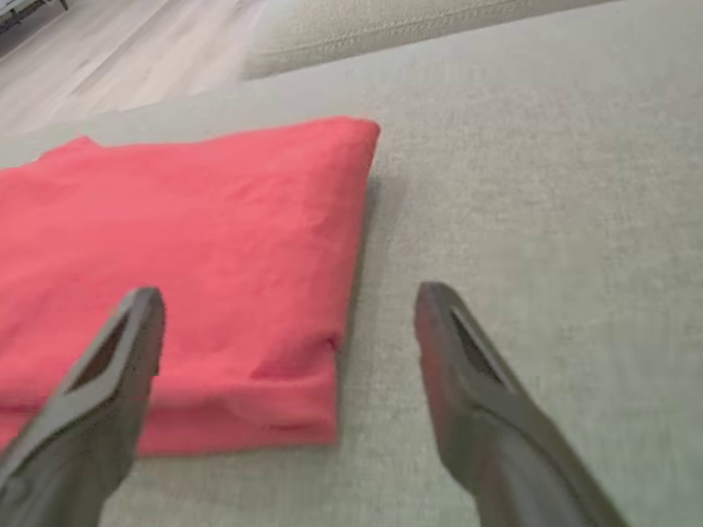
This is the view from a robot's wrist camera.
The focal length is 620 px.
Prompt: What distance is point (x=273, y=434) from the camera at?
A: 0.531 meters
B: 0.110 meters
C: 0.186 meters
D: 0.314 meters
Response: C: 0.186 meters

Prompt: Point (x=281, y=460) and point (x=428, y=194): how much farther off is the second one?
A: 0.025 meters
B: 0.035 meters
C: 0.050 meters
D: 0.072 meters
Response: D: 0.072 meters

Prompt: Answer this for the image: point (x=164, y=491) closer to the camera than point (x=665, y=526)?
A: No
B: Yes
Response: A: No

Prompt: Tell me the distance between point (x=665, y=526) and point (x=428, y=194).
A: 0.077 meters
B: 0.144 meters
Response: B: 0.144 meters

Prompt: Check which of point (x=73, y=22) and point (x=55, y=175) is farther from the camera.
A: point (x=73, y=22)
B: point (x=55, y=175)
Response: A: point (x=73, y=22)

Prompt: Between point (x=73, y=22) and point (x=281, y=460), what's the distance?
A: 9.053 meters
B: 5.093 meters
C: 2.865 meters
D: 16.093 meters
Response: C: 2.865 meters

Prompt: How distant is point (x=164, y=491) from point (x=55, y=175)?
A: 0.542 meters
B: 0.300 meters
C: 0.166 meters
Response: C: 0.166 meters

